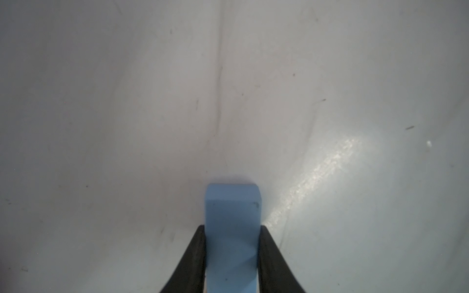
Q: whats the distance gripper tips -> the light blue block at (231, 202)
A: Something like 1.0in.
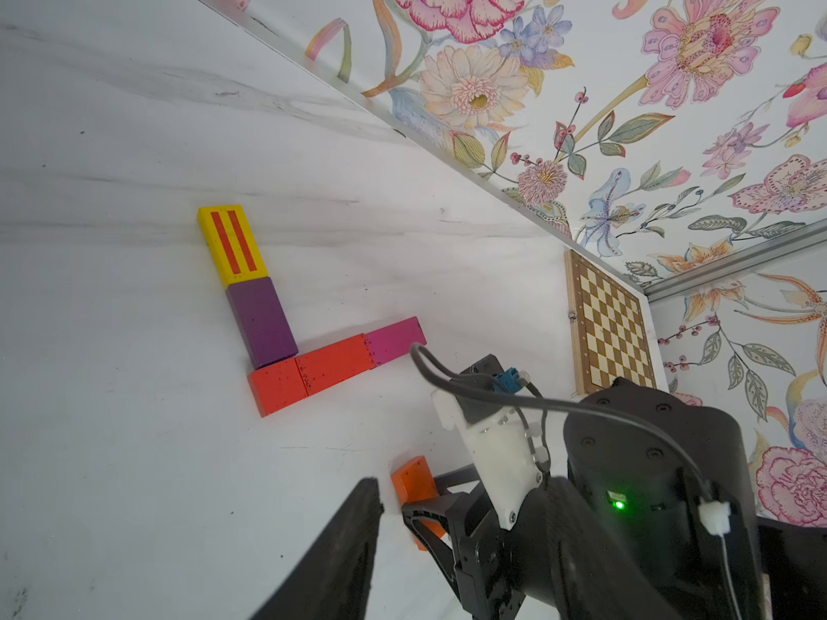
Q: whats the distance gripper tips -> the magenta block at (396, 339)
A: Something like 9.2in.
